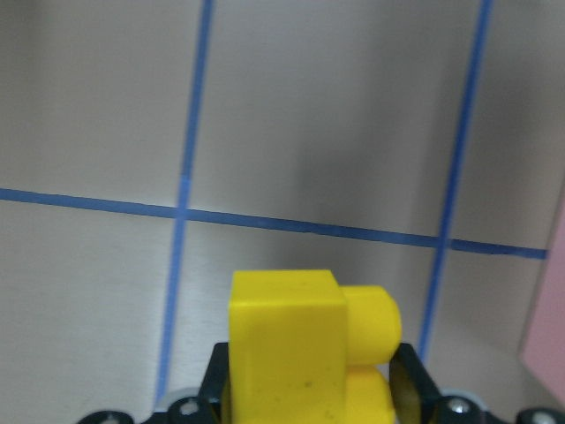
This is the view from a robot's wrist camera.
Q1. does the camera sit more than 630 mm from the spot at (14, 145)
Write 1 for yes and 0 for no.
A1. 0

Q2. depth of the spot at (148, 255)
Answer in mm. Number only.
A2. 377

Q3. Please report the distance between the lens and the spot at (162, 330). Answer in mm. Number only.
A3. 388

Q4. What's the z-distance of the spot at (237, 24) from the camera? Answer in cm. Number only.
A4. 34.6

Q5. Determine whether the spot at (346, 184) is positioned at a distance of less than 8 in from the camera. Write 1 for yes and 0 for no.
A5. 0

